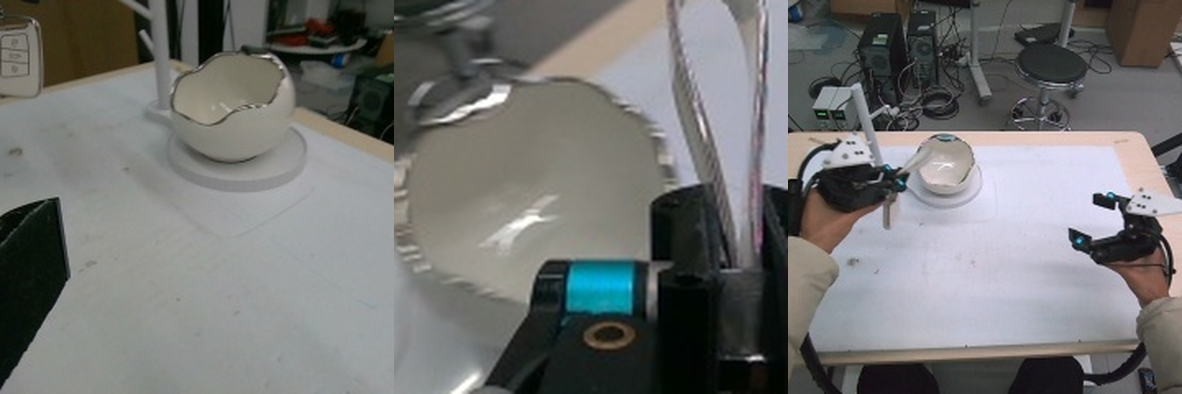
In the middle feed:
* **the looped strap at (715, 83) z distance from camera (inches):** 18.1
* **distance between the surface at (636, 171) and the looped strap at (715, 83) (inches):** 7.2
* **proximity winner the surface at (497, 202) vs the surface at (596, 293):** surface at (596, 293)
* **sensor-to-surface at (455, 302) distance (inches):** 10.3
* **depth of the surface at (591, 146) (inches):** 12.7
* **the surface at (636, 171) distance from viewpoint (inches):** 12.1
